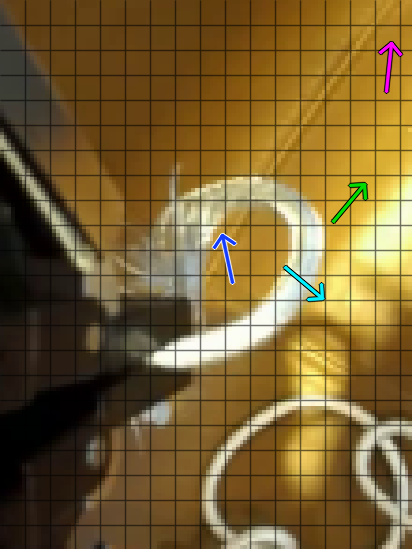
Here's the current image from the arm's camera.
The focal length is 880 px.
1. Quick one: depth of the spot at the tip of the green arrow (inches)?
16.7 in
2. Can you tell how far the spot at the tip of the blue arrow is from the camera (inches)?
16.8 in
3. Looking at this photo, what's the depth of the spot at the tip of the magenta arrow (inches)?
16.6 in
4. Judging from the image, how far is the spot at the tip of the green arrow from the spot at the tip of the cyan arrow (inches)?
2.3 in
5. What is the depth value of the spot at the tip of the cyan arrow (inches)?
16.5 in
